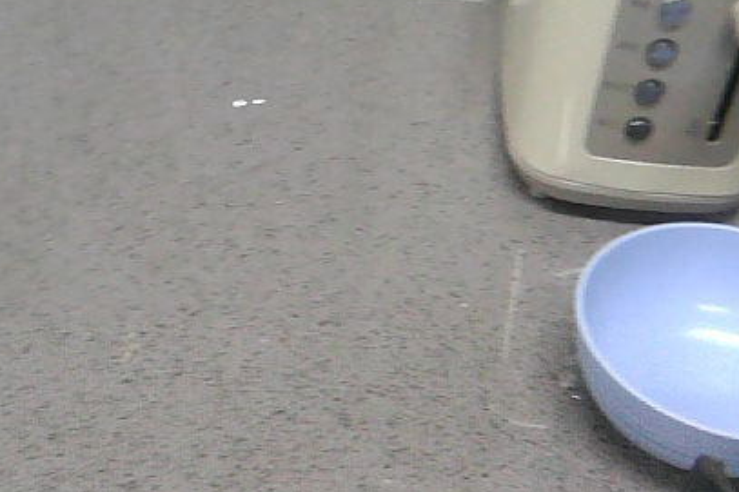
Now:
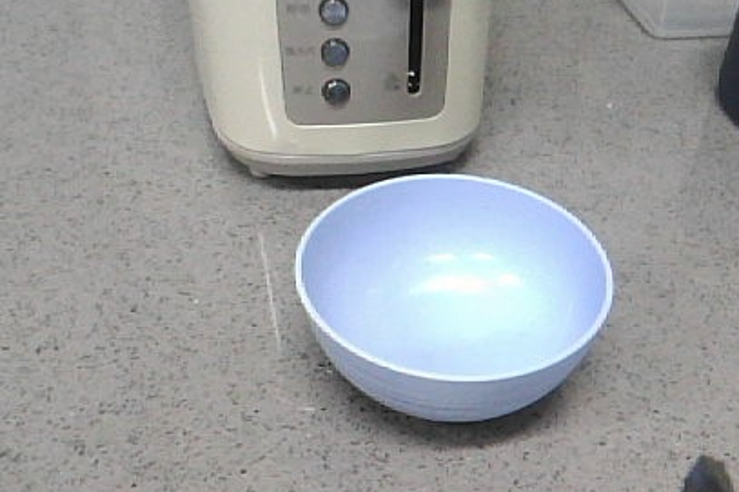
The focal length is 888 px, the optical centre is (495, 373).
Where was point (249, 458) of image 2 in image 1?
[492, 464]
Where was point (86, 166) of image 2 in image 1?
[384, 160]
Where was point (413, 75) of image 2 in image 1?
[715, 124]
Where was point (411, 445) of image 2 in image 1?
[645, 486]
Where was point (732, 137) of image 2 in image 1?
out of view
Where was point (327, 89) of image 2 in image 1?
[630, 126]
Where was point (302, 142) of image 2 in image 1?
[588, 171]
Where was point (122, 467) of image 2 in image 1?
[379, 447]
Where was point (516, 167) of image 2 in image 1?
out of view
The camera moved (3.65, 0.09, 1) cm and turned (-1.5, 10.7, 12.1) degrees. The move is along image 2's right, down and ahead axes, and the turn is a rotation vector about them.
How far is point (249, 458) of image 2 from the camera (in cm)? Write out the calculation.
Match in image 1: (492, 464)
Lens distortion: small
Without the rotation = (492, 464) rotated by (1.5, -10.7, -12.1) degrees = (343, 458)
Parallax in x = 343 − 249 = 94 px
Pixels from centre = 343 − 495 = -152 px
Depth = (focal length × move right − pixels from centre × move ahead) ÷ parallax = (888 × 3.65 − (-152) × 1) ÷ 94 = (3241.2 − (-152)) ÷ 94 = 3393.2 ÷ 94 = 36.1 cm
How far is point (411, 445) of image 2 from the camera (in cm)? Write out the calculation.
Match in image 1: (645, 486)
Lens distortion: small
Without the rotation = (645, 486) rotated by (1.5, -10.7, -12.1) degrees = (496, 445)
Parallax in x = 496 − 411 = 85 px
Pixels from centre = 496 − 495 = 1 px
Depth = (focal length × move right − pixels from centre × move ahead) ÷ parallax = (888 × 3.65 − 1 × 1) ÷ 85 = (3241.2 − 1) ÷ 85 = 3240.2 ÷ 85 = 38.1 cm
